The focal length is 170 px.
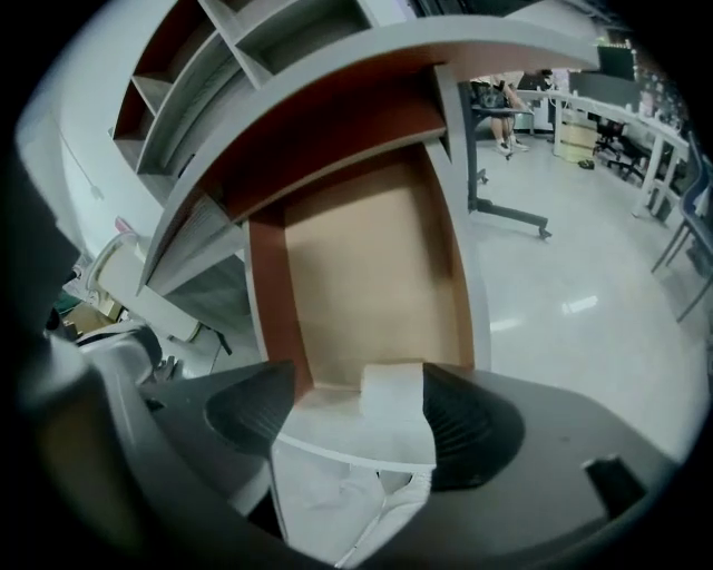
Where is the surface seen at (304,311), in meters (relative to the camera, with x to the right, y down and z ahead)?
(-0.064, 0.041, 0.205)

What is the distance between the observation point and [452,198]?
0.10 m

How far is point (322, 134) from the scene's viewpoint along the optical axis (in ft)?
0.32

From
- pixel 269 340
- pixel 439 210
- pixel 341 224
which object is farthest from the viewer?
pixel 341 224

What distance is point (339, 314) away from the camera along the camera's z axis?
0.19 metres

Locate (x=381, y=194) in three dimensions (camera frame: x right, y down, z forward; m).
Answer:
(0.029, -0.094, 0.173)

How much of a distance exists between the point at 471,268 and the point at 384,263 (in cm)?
9.0

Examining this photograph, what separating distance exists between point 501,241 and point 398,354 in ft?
3.43

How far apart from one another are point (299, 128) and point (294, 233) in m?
0.13

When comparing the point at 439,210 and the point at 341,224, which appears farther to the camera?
the point at 341,224

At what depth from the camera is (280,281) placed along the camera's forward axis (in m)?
0.19

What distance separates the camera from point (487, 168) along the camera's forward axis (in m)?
1.21

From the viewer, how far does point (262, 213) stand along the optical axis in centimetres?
18.0

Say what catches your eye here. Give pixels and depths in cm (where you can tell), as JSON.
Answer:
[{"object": "small white block", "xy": [392, 386]}, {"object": "desk drawer", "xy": [369, 267], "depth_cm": 17.9}]

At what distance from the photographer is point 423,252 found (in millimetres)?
161

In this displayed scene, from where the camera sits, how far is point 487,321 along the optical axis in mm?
93

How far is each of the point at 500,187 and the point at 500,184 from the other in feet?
0.19

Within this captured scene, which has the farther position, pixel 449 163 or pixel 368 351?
pixel 368 351
